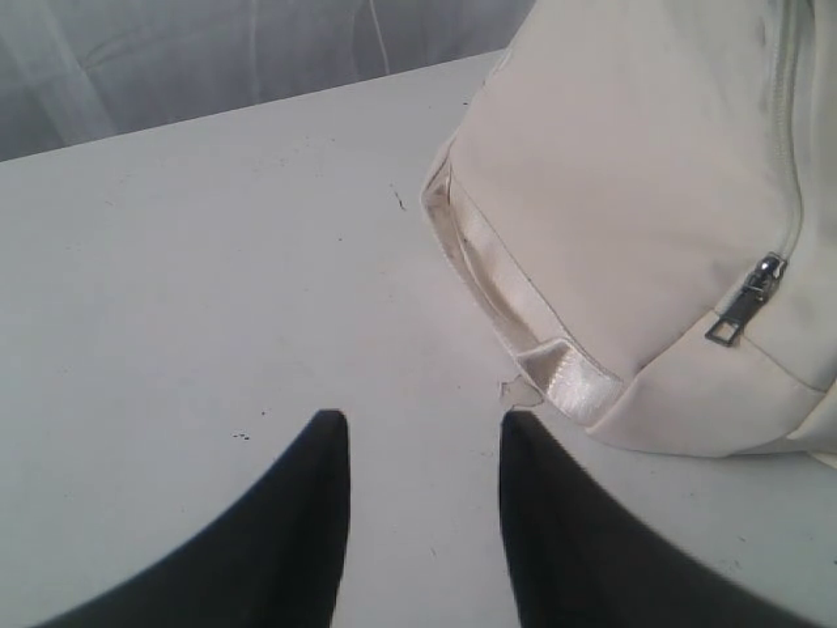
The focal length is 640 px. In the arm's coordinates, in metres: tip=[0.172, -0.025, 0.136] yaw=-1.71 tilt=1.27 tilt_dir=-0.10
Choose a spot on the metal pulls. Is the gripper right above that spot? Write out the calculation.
Metal pulls: at (748, 298)
Where the gripper would land: below the image
Offset right in the image ≈ 0.117 m
Offset up in the image ≈ 0.116 m
Image right, in the arm's axes = (cos(yaw), sin(yaw)) = (cos(-1.71), sin(-1.71)) = (-0.139, -0.990)
Image up, in the arm's axes = (-sin(yaw), cos(yaw)) = (0.990, -0.139)
Move = offset right · image right + offset up · image up = 0.117 · (-0.139, -0.990) + 0.116 · (0.990, -0.139) = (0.099, -0.132) m
Target = tip + move = (0.172, -0.025) + (0.099, -0.132) = (0.271, -0.157) m
Length of the move = √(0.099² + (-0.132)²) = 0.165 m
Lined up (within 0.02 m)? 0.165 ≥ 0.02, so no
